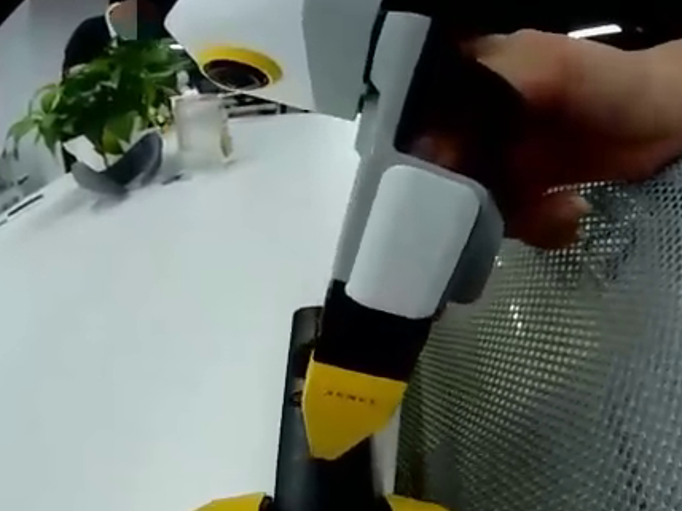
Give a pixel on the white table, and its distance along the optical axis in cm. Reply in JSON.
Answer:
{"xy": [42, 381], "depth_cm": 15.0}

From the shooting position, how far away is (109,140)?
1.580 feet

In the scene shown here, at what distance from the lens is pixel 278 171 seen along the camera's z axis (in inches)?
20.15

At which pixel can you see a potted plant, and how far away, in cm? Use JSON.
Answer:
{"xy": [104, 97], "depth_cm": 43.3}

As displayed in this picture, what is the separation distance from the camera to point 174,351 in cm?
18.2

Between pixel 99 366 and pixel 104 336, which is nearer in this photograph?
pixel 99 366

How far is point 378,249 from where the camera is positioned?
0.065 m

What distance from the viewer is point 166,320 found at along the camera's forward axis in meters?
0.206

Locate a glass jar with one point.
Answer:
(199,129)

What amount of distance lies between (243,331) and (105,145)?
20.95 inches

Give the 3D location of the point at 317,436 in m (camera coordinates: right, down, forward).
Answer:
(-0.006, 0.051, 0.084)

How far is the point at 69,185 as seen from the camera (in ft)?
2.166

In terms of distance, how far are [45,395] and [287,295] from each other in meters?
0.187

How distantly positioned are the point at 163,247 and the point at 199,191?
0.168m

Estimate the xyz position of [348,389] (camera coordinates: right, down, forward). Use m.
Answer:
(0.002, 0.033, 0.078)

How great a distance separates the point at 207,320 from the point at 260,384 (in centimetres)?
6.8

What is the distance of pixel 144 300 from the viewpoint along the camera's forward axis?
0.746 feet

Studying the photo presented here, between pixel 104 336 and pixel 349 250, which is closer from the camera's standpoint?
pixel 349 250

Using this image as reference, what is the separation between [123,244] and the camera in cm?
31.5

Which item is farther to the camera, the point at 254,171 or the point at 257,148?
the point at 257,148
